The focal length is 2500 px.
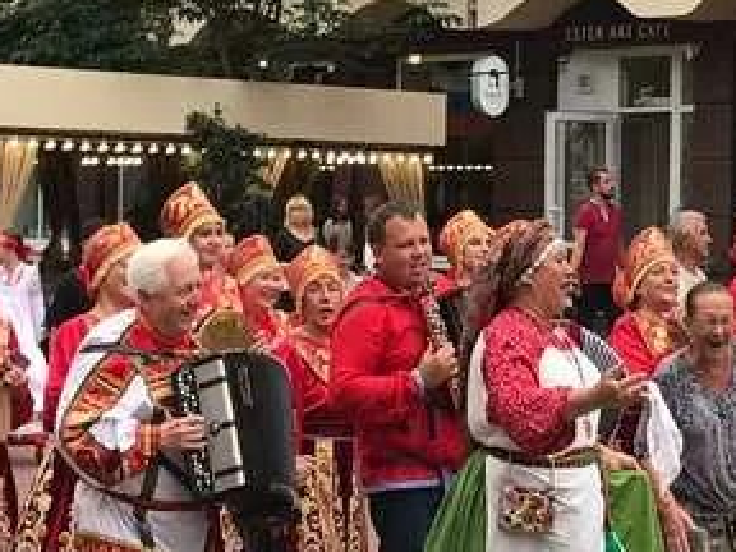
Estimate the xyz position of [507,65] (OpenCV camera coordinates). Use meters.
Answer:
(1.67, -2.52, 30.00)

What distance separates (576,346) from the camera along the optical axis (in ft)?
25.3

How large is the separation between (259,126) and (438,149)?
11.1 feet

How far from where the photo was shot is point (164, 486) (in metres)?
7.72

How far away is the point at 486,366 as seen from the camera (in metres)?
7.46

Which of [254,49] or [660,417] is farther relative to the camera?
[254,49]

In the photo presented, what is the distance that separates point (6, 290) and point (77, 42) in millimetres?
14472

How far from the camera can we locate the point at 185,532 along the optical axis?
776cm

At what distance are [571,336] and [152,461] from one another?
4.40 feet

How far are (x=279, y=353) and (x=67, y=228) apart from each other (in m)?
18.3

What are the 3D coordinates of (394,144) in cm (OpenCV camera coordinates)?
(32, -154, 2941)

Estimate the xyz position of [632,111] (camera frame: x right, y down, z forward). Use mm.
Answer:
(3056, -1911, 28909)

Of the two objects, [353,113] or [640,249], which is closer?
[640,249]

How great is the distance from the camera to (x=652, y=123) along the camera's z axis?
28789mm

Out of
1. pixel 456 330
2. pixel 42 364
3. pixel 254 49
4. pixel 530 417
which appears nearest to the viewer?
pixel 530 417

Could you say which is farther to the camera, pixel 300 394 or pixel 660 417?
pixel 300 394

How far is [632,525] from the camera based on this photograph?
7.81 meters

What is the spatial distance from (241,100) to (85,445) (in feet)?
67.4

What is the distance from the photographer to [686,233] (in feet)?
39.5

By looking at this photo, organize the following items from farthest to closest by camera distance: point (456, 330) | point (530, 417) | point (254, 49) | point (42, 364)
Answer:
1. point (254, 49)
2. point (42, 364)
3. point (456, 330)
4. point (530, 417)

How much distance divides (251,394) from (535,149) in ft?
74.9

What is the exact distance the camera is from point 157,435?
754 centimetres

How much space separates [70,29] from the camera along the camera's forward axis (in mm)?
29648
